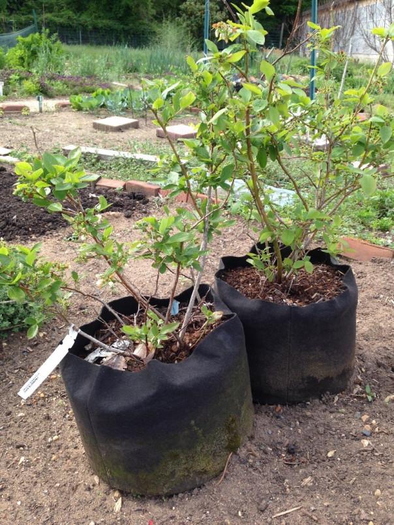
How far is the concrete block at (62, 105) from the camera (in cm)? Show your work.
Edge pixels: (54, 106), (70, 103)
Actual size ≈ 28.2 cm
Size in the image = √((70 - 54)² + (106 - 103)²) = 16 px
Focal length ≈ 510 px
Distance = focal length × actual size / size in the image = 510 × 28.2 / 16 = 898.9 cm
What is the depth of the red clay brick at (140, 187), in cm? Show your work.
Edge pixels: (124, 184), (159, 192)
Actual size ≈ 32.1 cm
Size in the image = √((159 - 124)² + (192 - 184)²) = 36 px
Distance = focal length × actual size / size in the image = 510 × 32.1 / 36 = 454.8 cm
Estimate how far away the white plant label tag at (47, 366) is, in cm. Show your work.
Edge pixels: (76, 330), (22, 398)
Actual size ≈ 26.9 cm
Size in the image = √((76 - 22)² + (398 - 330)²) = 87 px
Distance = focal length × actual size / size in the image = 510 × 26.9 / 87 = 157.7 cm
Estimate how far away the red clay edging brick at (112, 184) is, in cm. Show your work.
Edge pixels: (96, 182), (124, 186)
Actual size ≈ 26.0 cm
Size in the image = √((124 - 96)² + (186 - 182)²) = 28 px
Distance = focal length × actual size / size in the image = 510 × 26.0 / 28 = 473.6 cm
